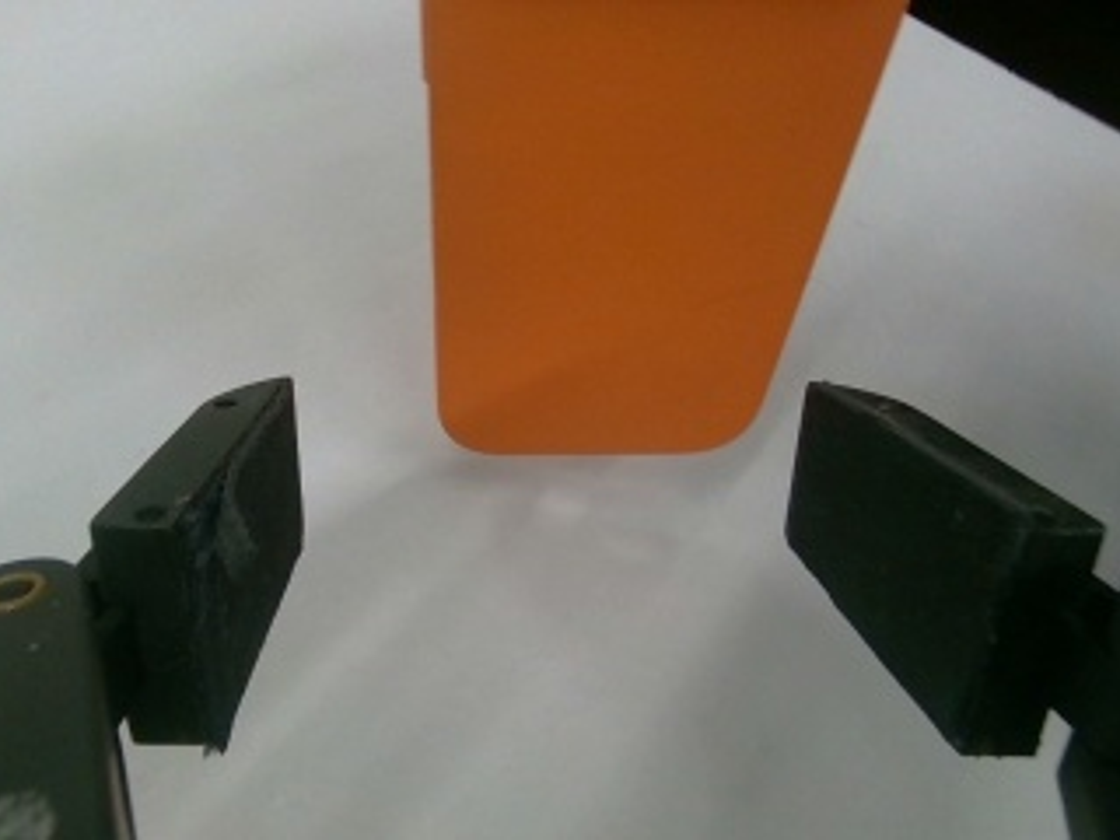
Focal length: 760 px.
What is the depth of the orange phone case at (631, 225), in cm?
14.1
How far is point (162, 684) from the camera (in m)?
0.072
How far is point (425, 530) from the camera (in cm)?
18.8
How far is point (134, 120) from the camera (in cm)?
24.2
